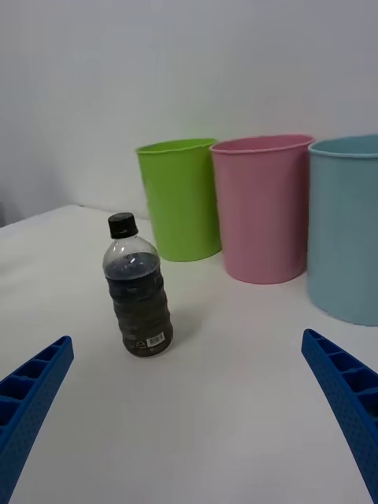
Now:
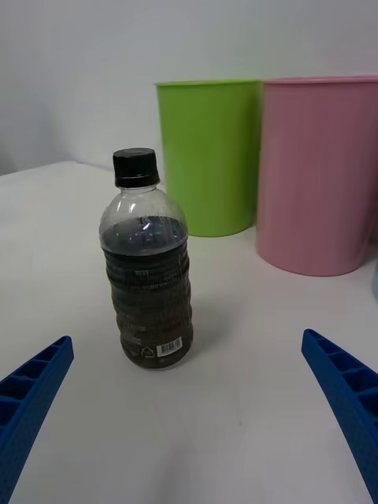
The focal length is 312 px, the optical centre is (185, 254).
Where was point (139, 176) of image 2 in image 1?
[125, 231]
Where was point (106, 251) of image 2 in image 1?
[108, 279]
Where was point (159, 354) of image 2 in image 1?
[149, 345]
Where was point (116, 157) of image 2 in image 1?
[110, 221]
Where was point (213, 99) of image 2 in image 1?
[178, 161]
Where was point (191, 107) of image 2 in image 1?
[163, 167]
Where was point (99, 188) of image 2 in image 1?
[98, 227]
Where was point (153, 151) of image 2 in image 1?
[132, 215]
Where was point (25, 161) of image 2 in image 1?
[30, 206]
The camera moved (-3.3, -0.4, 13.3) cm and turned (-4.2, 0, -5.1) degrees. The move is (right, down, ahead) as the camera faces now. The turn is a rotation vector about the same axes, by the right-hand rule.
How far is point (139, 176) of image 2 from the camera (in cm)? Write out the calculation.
Same point in image 1: (125, 231)
Lens distortion: small
Without the rotation = (125, 231) rotated by (4.2, 0, 5.1) degrees = (128, 203)
Shift in y = 203 − 176 = 27 px
Pixels from centre = 203 − 254 = -51 px
Depth = (focal length × move down − pixels from centre × move ahead) / shift = (312 × (-0.4) − (-51) × 13.3) / 27 = (-124.8 − (-678.3)) / 27 = 553.5 / 27 = 20.5 cm
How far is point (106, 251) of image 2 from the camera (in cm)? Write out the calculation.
Same point in image 1: (108, 279)
Lens distortion: small
Without the rotation = (108, 279) rotated by (4.2, 0, 5.1) degrees = (107, 249)
Shift in y = 249 − 251 = -2 px, too small to triangulate
Depth ≈ 22.9 cm
